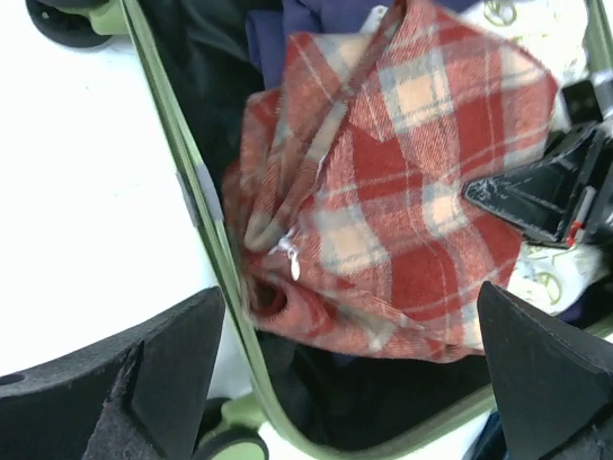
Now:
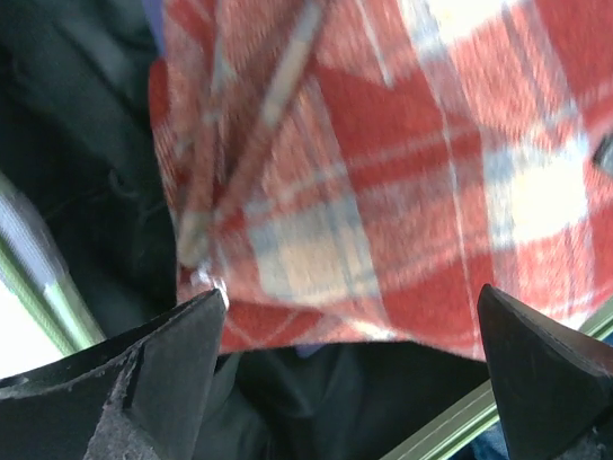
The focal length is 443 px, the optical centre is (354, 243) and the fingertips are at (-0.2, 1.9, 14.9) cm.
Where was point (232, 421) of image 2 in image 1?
[293, 383]
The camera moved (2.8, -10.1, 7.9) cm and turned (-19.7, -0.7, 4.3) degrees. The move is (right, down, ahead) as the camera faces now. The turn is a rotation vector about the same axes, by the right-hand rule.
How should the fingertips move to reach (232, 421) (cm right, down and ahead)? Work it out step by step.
Match in image 1: (293, 383)
Lens distortion: small
Without the rotation = (293, 383) rotated by (19.7, 0.7, -4.3) degrees = (306, 230)
Shift in y = 230 - 421 = -191 px
Pixels from centre = 230 - 243 = -13 px
Depth = (focal length * move down - pixels from centre * move ahead) / shift = (443 * (-10.1) - (-13) * 7.9) / (-191) = (-4474.3 - (-102.7)) / (-191) = -4371.6 / (-191) = 22.9 cm
Right of the camera = (x - centre x) * depth / focal length = (232 - 354) * 22.9 / 443 = -6.3 cm
Down from the camera = (y - centre y) * depth / focal length = (421 - 243) * 22.9 / 443 = 9.2 cm
Offset = (right, down, depth) - fingertips = (-6.3, 9.2, 22.9) - (-0.2, 1.9, 14.9) = (-6.1, 7.3, 8.0) cm
Is that point where the fingertips would close? no
